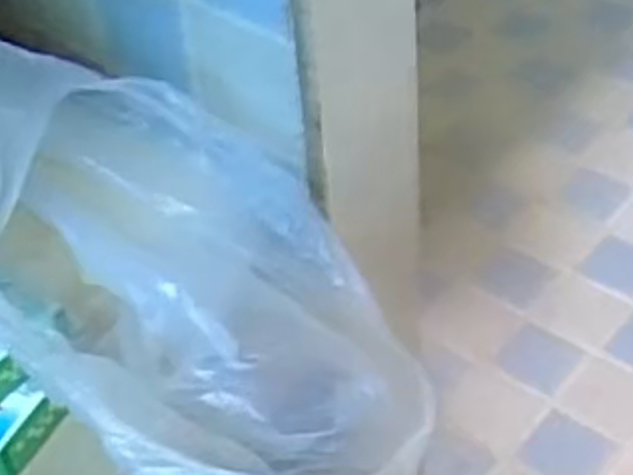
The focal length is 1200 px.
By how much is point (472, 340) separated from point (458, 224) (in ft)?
0.435

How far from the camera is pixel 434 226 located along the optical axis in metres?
1.178

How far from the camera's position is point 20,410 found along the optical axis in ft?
1.872

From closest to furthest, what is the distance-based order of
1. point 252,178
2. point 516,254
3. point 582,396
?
point 252,178 → point 582,396 → point 516,254

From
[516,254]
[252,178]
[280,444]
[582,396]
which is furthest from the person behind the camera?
[516,254]

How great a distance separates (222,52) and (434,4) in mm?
875

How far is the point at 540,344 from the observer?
1109 mm

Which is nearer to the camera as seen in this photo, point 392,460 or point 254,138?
point 392,460

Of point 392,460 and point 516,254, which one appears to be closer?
point 392,460

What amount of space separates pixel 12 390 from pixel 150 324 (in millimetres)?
73

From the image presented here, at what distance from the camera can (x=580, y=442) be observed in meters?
1.030

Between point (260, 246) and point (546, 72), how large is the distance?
2.809 feet

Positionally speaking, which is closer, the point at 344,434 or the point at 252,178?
the point at 344,434

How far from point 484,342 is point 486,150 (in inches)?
10.12

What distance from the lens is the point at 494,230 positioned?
121.4 centimetres

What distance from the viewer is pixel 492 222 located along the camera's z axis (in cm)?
122.3

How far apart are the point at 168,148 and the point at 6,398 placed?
144 millimetres

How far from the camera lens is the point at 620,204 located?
1224mm

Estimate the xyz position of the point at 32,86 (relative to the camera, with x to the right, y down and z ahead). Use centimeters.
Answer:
(-12.8, -6.8, 53.9)

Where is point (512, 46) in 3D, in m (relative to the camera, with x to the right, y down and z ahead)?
(0.228, -0.223, 1.411)

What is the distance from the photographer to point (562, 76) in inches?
53.90

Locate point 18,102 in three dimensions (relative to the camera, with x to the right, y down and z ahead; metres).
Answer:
(-0.133, -0.060, 0.536)

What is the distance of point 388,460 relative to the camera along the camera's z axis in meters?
0.529
